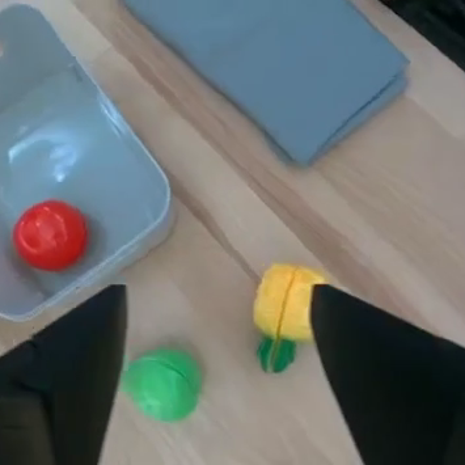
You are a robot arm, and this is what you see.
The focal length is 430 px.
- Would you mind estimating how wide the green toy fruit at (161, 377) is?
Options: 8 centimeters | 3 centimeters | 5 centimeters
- 5 centimeters
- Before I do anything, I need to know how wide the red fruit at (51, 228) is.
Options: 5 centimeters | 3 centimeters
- 5 centimeters
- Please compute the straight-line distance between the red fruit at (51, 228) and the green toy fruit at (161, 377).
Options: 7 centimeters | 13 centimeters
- 13 centimeters
